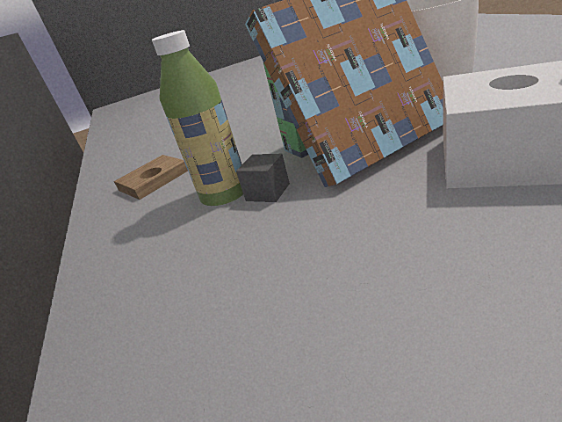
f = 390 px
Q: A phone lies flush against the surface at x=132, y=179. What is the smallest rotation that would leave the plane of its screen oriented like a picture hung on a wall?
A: 90°
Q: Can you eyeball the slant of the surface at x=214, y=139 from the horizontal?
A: 90°
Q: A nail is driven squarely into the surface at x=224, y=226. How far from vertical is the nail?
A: 0°
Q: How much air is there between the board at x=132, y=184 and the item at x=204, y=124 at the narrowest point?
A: 2.6 inches
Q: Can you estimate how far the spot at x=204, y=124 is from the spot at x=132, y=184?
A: 6.4 inches
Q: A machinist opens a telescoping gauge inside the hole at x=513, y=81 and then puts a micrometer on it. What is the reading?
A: 1.4 inches
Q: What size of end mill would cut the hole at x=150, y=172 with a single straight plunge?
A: 1.1 inches
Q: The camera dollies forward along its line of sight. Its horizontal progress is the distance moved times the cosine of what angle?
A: 32°
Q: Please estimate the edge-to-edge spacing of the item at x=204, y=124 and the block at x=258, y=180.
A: 0.4 inches
